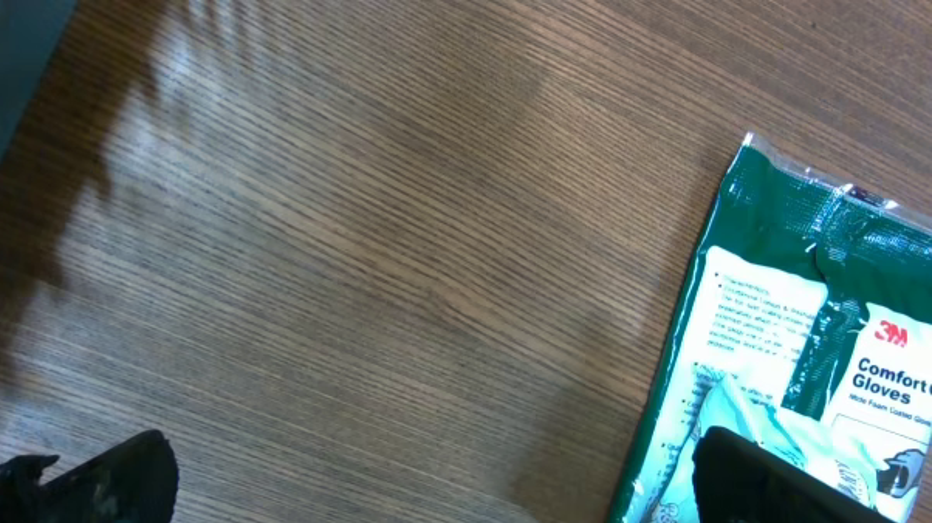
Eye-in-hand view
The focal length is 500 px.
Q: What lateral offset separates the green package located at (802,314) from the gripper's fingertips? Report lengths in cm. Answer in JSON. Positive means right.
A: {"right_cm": 14.9}
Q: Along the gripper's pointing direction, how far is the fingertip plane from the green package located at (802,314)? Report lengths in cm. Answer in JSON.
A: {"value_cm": 10.5}
